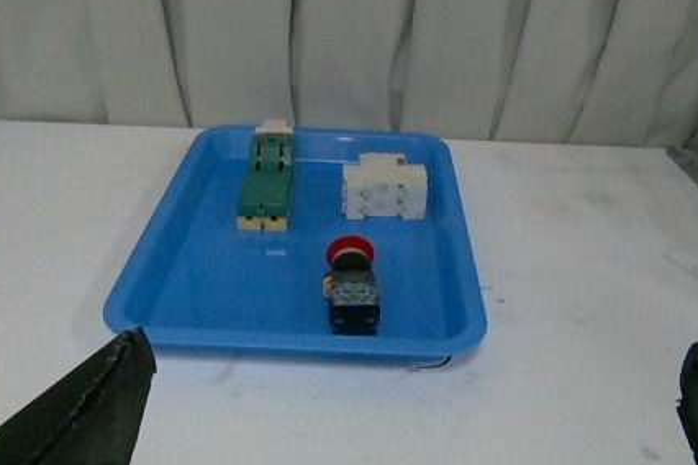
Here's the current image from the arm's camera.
distance camera the blue tray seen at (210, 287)
Measure in m.
0.52

Is the blue tray on the left or right of the gripper as seen in the photo?
left

